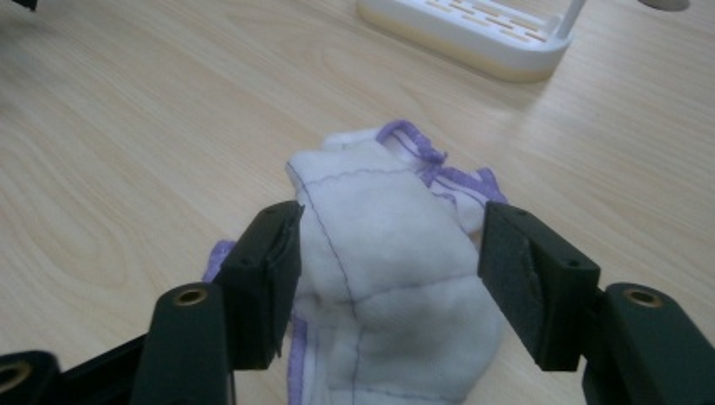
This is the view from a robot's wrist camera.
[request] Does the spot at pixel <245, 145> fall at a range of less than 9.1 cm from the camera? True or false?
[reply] false
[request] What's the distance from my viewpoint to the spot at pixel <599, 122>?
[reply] Approximately 23.5 cm.
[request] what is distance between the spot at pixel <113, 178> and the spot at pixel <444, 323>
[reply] It comes to 18.8 cm.
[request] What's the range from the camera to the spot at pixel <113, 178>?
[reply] I'd estimate 20.1 cm.
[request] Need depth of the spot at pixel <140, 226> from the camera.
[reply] I'd estimate 18.5 cm.
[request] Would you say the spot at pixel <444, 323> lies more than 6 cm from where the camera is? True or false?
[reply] true
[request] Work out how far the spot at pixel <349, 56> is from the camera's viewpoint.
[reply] About 26.5 cm from the camera.
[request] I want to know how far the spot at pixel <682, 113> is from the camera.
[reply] 24.1 cm, roughly.
